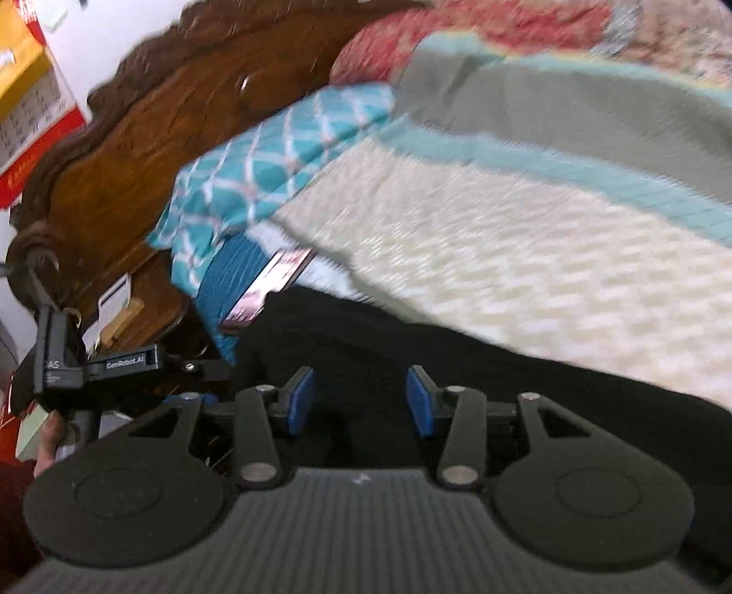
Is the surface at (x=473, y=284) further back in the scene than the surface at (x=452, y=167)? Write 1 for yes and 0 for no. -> 0
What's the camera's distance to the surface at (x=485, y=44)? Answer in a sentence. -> From the lens, the surface at (x=485, y=44) is about 616 mm away.
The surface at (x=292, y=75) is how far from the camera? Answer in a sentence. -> Along the camera's viewing axis, the surface at (x=292, y=75) is 894 mm out.
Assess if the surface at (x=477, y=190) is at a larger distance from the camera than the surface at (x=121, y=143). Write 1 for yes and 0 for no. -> 0
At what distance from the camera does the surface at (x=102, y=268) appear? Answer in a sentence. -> The z-distance from the camera to the surface at (x=102, y=268) is 832 mm.
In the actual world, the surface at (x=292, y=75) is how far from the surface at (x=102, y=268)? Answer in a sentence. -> A string stretched from the surface at (x=292, y=75) to the surface at (x=102, y=268) would measure 846 mm.
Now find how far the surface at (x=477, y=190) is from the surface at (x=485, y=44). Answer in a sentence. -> The distance from the surface at (x=485, y=44) to the surface at (x=477, y=190) is 531 mm.
